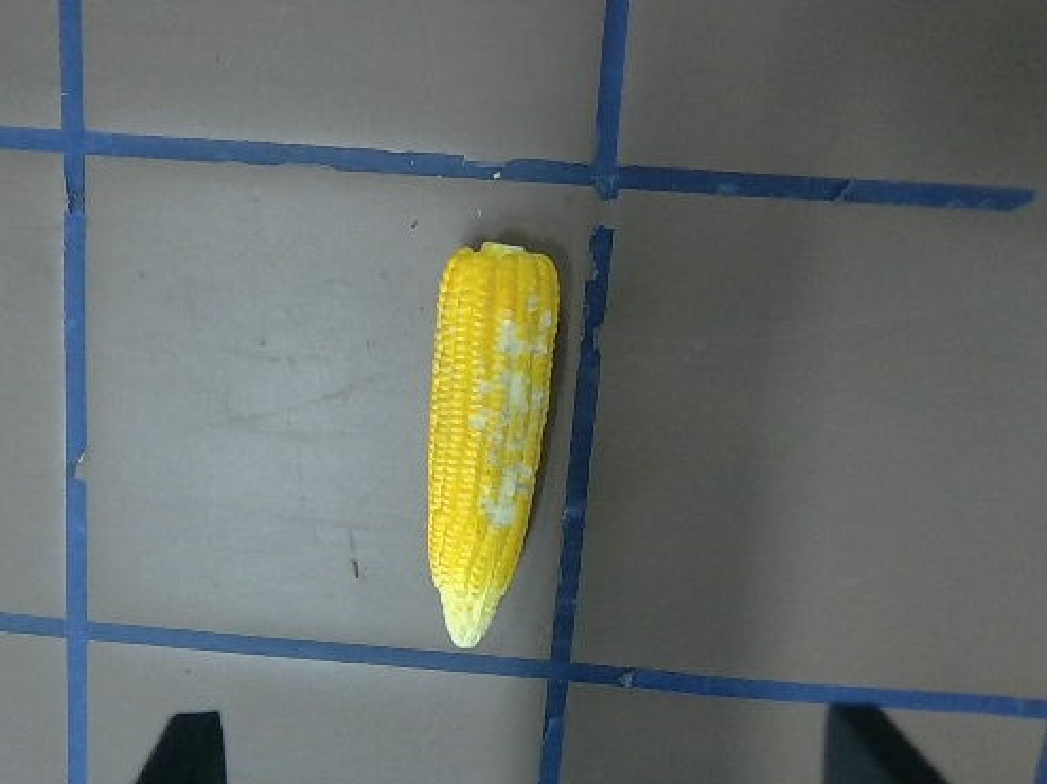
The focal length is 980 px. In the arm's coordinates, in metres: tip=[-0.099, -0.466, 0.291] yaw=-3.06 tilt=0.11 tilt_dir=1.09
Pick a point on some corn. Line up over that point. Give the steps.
Corn: at (499, 291)
Spot straight below the gripper: (505, 394)
Error right in the image ≈ -0.002 m
Error up in the image ≈ 0.043 m
Image right, in the arm's axes = (cos(yaw), sin(yaw)) = (cos(-3.06), sin(-3.06)) = (-0.997, -0.082)
Image up, in the arm's axes = (-sin(yaw), cos(yaw)) = (0.082, -0.997)
Move = error right × image right + error up × image up = -0.002 × (-0.997, -0.082) + 0.043 × (0.082, -0.997) = (0.006, -0.043) m
Target = tip + move = (-0.099, -0.466) + (0.006, -0.043) = (-0.093, -0.509) m
Distance to move = √(0.006² + (-0.043)²) = 0.043 m
Lined up to begin with (within 0.02 m)? 0.043 ≥ 0.02, so no
